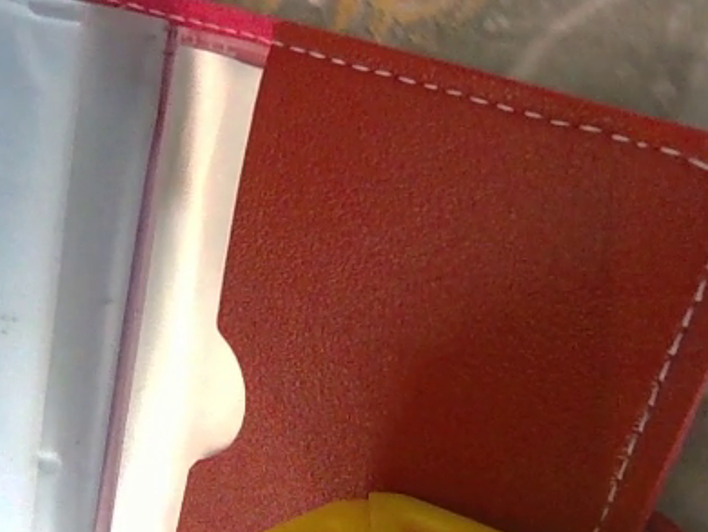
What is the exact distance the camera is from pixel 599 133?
0.07 metres

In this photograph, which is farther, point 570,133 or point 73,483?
point 73,483

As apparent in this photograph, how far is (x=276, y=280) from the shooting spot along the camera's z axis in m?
0.09

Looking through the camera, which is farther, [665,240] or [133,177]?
[133,177]

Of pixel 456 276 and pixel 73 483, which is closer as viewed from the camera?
pixel 456 276

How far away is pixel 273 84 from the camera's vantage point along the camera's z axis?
88mm

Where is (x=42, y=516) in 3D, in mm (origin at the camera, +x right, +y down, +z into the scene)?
(-45, 36, 103)

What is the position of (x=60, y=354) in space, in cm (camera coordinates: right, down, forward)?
(-4.0, 1.2, 9.6)

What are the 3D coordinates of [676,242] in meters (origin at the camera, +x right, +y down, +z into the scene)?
(0.033, -0.002, 0.072)

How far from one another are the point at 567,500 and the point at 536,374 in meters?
0.01

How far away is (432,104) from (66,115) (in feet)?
0.15

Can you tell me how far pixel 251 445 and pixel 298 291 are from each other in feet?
0.08

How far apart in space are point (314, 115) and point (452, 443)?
4.3 cm

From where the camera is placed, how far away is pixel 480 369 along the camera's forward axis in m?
0.08

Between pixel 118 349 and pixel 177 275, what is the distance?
0.01m

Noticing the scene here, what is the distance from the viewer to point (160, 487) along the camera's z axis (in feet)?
0.34

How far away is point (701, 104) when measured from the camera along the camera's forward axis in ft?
0.24

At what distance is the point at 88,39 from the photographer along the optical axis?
8.5 centimetres

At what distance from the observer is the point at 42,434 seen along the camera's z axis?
9.9cm

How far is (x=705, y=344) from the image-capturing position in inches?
2.84

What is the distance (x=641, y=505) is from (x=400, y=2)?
0.06 m
